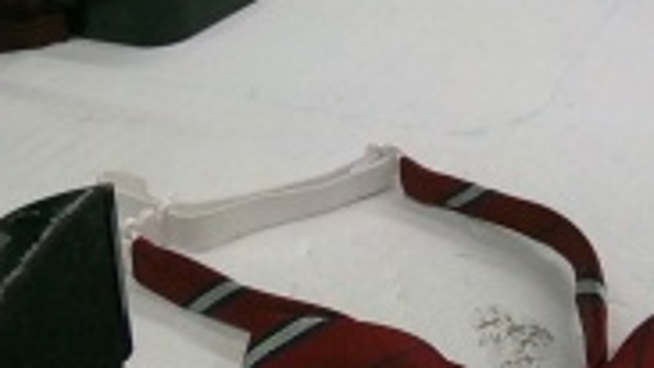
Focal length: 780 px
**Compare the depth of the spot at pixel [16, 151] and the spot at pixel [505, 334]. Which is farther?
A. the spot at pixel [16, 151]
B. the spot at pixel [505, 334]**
A

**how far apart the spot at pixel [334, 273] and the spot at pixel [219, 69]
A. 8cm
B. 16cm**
B

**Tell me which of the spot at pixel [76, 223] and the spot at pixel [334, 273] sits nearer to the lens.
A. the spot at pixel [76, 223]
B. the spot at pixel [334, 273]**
A

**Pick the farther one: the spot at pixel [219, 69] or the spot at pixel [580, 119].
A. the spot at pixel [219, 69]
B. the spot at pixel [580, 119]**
A

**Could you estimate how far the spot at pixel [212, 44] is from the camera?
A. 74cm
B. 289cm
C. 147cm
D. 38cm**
D

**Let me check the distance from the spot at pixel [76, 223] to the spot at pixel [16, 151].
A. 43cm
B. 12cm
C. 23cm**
C

